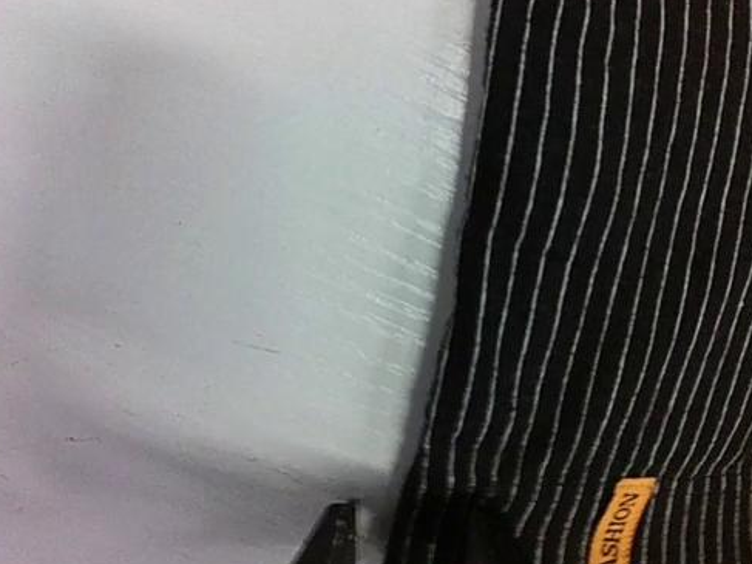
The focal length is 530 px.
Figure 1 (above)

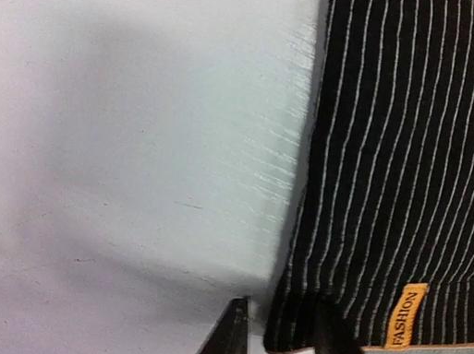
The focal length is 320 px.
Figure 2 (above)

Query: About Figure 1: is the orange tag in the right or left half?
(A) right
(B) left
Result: (A) right
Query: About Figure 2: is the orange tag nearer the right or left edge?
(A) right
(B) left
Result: (A) right
